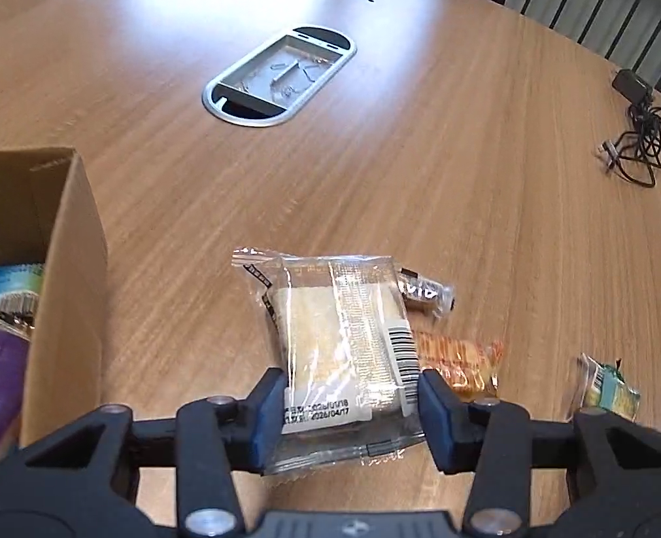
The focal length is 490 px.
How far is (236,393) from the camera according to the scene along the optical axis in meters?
0.26

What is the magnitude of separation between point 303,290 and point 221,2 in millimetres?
562

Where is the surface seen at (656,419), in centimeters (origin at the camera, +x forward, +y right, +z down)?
(31.2, 25.8, 12.1)

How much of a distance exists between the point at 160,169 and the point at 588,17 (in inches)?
66.66

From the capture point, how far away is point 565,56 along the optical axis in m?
0.76

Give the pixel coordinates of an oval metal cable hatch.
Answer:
(281,75)

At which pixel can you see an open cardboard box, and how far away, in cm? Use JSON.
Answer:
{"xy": [65, 245], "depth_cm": 18.9}

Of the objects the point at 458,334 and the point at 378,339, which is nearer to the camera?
the point at 378,339

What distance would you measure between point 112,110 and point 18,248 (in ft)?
0.63

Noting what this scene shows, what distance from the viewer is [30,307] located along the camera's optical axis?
23.1cm

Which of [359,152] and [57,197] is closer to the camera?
[57,197]

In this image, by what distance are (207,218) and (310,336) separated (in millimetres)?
207

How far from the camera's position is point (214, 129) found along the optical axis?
15.94 inches

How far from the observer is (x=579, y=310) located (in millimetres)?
366

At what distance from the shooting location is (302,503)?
0.23 meters

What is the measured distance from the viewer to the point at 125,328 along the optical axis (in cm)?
27.2

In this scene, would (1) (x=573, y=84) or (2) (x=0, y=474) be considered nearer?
(2) (x=0, y=474)

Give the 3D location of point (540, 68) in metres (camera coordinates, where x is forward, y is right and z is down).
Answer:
(0.678, 0.331, -0.319)

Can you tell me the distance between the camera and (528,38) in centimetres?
75.5
